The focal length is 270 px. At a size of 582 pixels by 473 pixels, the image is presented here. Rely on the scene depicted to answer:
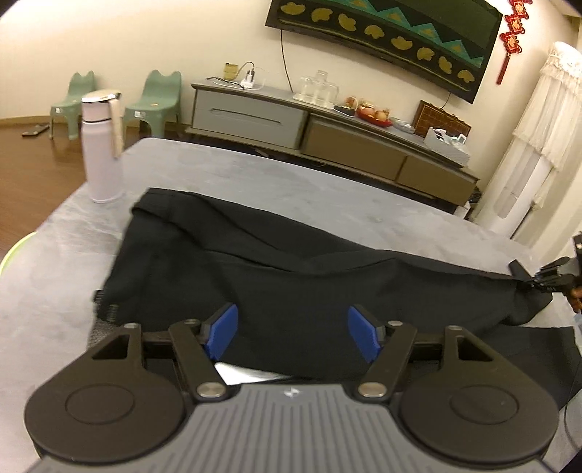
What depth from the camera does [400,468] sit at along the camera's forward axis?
0.038 meters

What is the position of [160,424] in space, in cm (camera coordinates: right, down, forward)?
(-2.9, 3.9, 4.6)

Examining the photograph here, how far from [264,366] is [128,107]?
66.47 inches

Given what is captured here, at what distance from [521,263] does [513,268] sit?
4.63 inches

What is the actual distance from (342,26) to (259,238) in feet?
4.883

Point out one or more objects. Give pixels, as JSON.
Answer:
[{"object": "black trousers", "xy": [291, 284]}]

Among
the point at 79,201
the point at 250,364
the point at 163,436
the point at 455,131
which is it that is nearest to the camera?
the point at 163,436

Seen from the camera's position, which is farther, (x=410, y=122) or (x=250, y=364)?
(x=410, y=122)

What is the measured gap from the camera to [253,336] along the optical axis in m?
0.237

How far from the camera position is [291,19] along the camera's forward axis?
111.3cm

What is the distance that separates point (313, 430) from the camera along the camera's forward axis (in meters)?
0.049

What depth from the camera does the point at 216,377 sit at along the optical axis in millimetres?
65

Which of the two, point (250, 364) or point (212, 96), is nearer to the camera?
point (250, 364)

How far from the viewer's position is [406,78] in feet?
4.427

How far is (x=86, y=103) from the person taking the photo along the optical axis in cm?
24.2

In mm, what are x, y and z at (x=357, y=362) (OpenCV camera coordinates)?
(63, 109, 236)

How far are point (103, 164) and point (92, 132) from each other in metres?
0.052

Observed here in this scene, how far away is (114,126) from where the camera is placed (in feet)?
0.913
